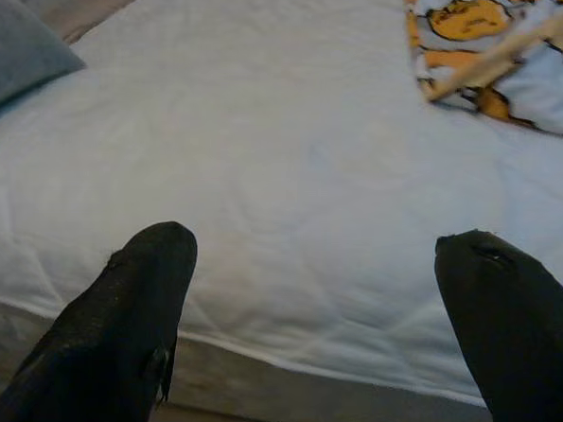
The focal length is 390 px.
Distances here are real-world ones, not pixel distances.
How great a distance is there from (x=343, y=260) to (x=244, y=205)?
0.113 metres

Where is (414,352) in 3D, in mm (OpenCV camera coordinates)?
(111, 118, 317)

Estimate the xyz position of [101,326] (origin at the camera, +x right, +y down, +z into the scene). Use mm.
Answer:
(-28, 18, 60)

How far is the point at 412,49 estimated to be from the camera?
0.549 meters

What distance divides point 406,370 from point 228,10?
779mm

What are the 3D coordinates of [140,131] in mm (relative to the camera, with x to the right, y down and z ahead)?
(-183, -102, 502)

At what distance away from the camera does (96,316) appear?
0.203 ft

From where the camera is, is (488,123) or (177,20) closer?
(488,123)

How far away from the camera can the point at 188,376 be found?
1.423 ft

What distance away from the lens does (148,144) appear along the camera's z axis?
47.9 centimetres

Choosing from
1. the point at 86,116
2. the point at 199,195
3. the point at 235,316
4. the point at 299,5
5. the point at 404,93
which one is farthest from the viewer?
the point at 299,5

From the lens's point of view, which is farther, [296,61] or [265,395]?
[296,61]

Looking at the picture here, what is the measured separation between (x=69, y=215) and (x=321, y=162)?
0.277m

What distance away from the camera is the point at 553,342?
60mm

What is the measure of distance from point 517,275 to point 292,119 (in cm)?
41.4

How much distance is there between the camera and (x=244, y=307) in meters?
0.347

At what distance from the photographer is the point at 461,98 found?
414 millimetres

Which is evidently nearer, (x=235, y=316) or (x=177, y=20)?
(x=235, y=316)

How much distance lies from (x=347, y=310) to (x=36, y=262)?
12.81 inches

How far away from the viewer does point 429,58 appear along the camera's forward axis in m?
0.513

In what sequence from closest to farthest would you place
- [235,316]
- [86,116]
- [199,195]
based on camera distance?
[235,316], [199,195], [86,116]

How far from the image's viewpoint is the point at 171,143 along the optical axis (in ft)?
1.546

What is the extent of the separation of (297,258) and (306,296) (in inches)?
1.33
